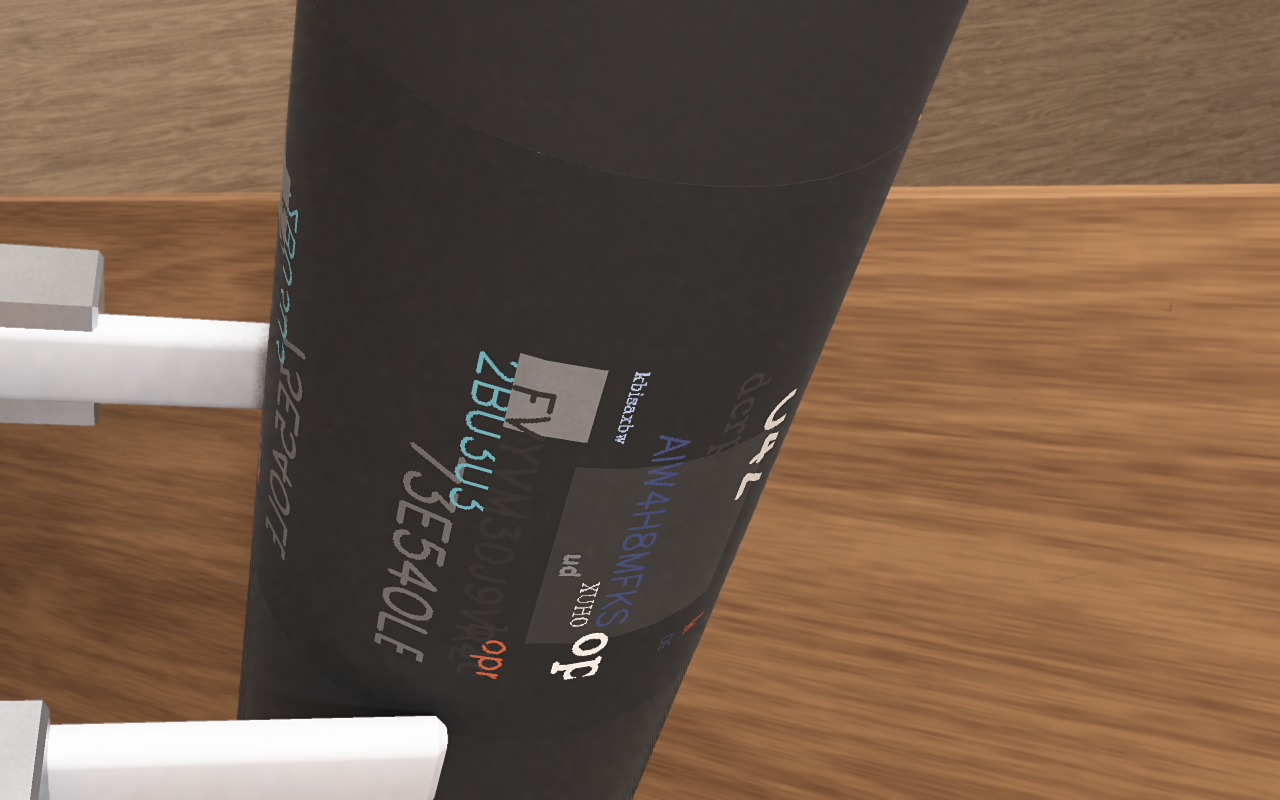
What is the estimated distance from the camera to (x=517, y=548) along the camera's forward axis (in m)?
0.21

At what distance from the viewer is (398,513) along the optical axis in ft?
0.69

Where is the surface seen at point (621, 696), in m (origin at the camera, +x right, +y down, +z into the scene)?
(-0.003, 0.051, 0.247)

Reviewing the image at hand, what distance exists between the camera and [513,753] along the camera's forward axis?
0.25 m

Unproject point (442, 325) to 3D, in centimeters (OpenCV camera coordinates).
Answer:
(-2.6, -1.0, 18.7)

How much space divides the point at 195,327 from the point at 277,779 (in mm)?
100

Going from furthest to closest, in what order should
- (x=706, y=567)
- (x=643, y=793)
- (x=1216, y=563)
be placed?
(x=643, y=793) → (x=1216, y=563) → (x=706, y=567)

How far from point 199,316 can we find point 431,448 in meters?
0.54

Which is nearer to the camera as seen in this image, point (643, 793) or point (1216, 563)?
point (1216, 563)

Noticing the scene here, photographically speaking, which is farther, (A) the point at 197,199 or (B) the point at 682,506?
(A) the point at 197,199

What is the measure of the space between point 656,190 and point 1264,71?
324.8 cm

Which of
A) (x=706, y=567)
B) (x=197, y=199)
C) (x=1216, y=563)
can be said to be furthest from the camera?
(x=197, y=199)

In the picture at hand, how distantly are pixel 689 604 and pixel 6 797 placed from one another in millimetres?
106

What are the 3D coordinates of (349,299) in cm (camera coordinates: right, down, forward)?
(-3.9, -1.4, 19.4)

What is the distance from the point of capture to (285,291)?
21.1 centimetres

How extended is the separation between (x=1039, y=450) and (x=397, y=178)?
13.07 inches

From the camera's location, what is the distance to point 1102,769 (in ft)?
1.60

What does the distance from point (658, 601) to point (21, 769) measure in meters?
0.10

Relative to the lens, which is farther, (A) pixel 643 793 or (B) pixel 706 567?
(A) pixel 643 793

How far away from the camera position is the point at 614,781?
0.896 feet

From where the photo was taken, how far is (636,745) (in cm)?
26.9

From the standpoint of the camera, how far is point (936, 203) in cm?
46.0

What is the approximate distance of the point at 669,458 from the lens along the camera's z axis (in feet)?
0.67
